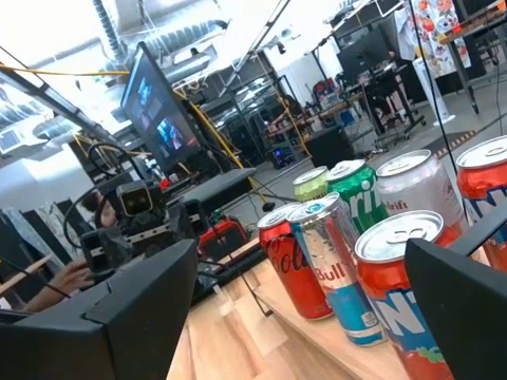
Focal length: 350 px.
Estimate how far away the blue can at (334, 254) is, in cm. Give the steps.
True size ≈ 13.8 cm
Edge pixels: (311, 201), (373, 343)
Apparent size = √((373 - 311)² + (343 - 201)²) = 155 px
Depth = focal length · true size / apparent size = 350 · 13.8 / 155 = 31.2 cm
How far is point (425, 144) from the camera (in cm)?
366.7
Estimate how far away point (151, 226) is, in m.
0.550
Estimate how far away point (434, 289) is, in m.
0.091
